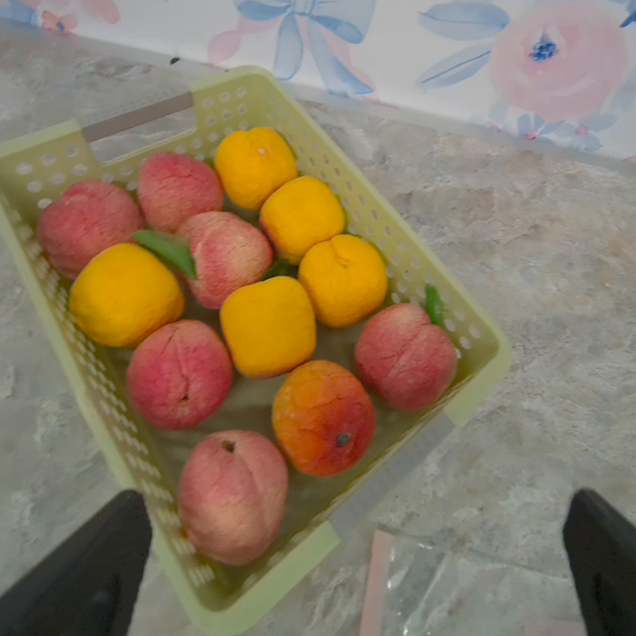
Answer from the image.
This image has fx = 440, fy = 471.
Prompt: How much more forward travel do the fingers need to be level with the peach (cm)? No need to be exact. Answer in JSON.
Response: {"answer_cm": 9}

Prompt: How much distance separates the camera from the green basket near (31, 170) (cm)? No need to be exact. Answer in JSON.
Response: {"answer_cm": 29}

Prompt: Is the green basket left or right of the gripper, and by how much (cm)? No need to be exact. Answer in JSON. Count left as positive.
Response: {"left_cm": 22}

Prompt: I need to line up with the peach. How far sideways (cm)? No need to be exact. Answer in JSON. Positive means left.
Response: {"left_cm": 7}

